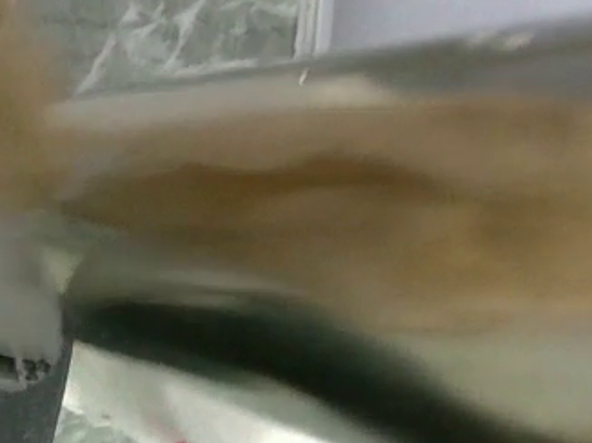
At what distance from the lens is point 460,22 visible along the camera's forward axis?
1.093 feet

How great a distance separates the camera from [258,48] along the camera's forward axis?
30.9cm

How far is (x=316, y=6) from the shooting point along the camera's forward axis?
0.344 metres

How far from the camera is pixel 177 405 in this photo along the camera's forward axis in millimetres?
155

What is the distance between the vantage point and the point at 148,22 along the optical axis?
26.8 centimetres

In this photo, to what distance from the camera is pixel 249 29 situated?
30.4 centimetres

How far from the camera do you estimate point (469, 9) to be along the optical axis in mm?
330

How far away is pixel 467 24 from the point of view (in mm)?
331
